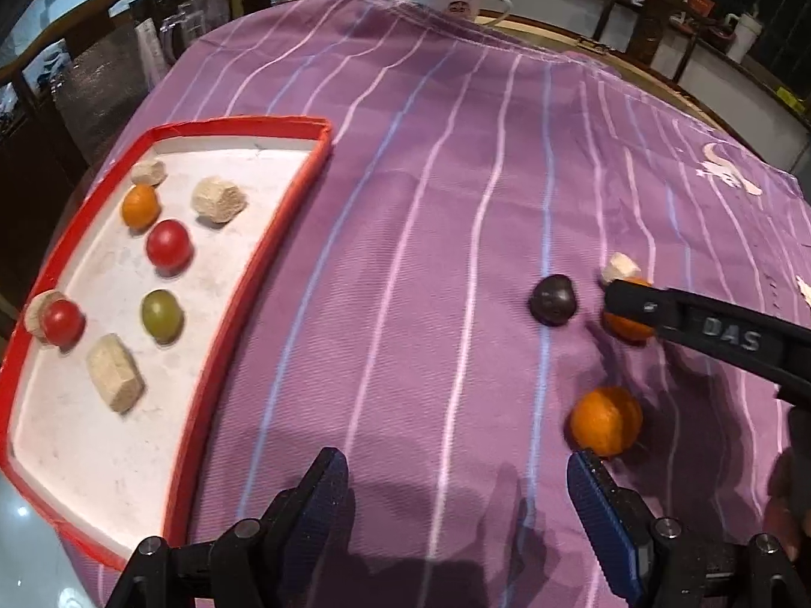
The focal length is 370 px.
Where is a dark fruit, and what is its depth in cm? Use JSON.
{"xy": [551, 304], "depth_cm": 19.1}
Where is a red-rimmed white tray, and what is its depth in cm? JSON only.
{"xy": [154, 453], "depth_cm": 13.6}
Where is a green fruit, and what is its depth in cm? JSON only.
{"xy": [161, 315], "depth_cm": 14.7}
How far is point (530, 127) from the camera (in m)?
0.292
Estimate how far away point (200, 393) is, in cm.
13.0
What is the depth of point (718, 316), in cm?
10.6
